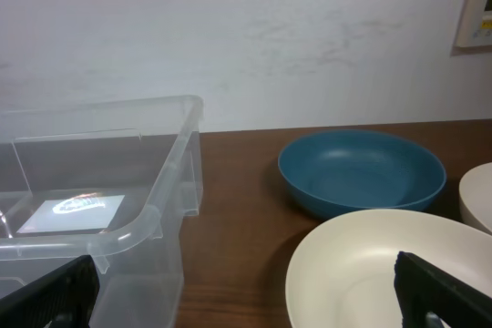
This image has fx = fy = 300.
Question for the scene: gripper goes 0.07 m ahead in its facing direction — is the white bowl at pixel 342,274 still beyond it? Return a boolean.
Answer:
true
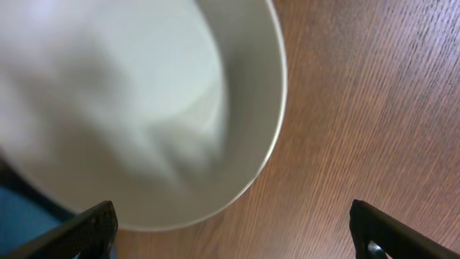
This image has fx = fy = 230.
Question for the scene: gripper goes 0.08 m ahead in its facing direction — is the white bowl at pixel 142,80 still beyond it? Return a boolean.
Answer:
true
